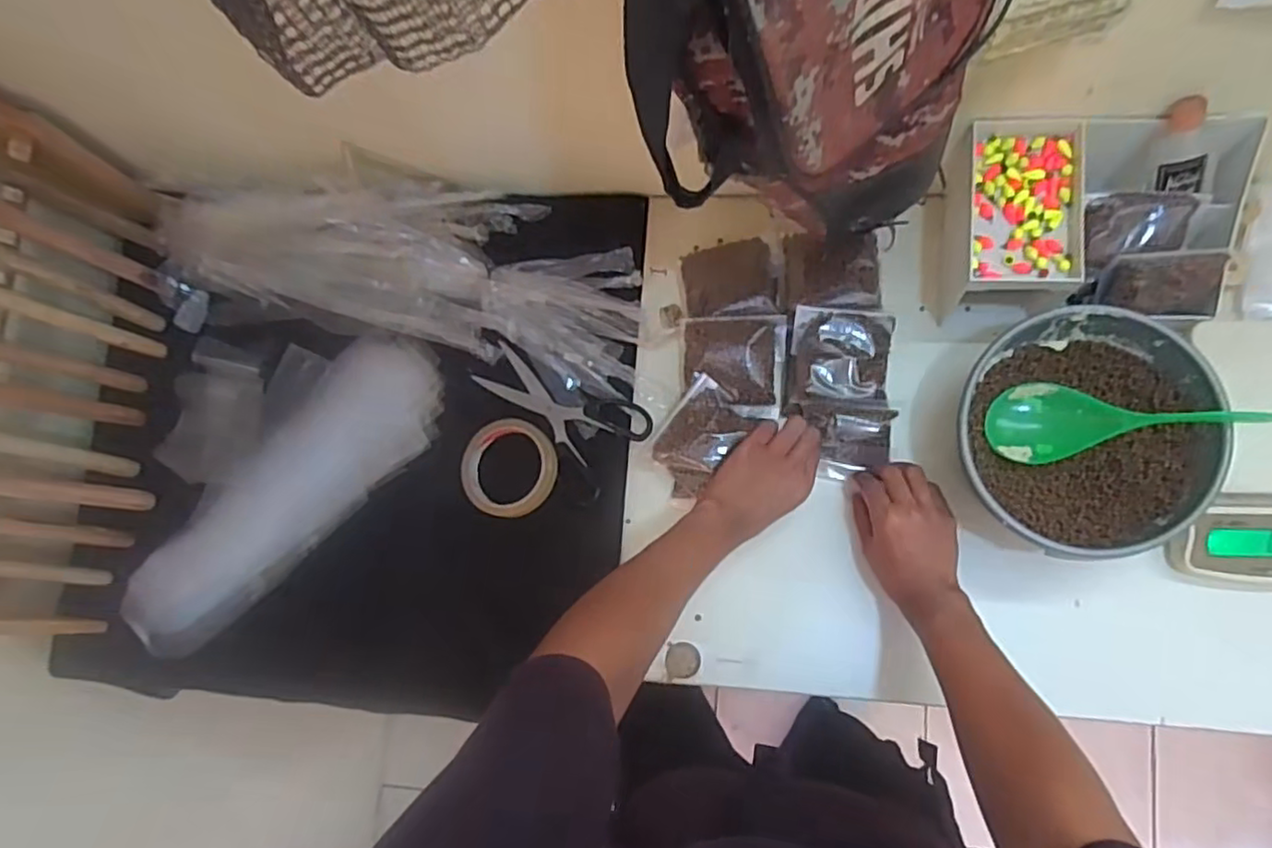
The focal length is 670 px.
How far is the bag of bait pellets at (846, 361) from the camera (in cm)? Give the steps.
Edge pixels: (788, 353), (890, 353)
Physical size ≈ 9.8 cm
Apparent size = 890 − 788 = 102 px
Depth = focal length × physical size / apparent size = 670 × 9.8 / 102 = 64.4 cm
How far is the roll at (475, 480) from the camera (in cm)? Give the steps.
Edge pixels: (509, 417), (509, 520)
Physical size ≈ 10.2 cm
Apparent size = 520 − 417 = 103 px
Depth = focal length × physical size / apparent size = 670 × 10.2 / 103 = 66.3 cm
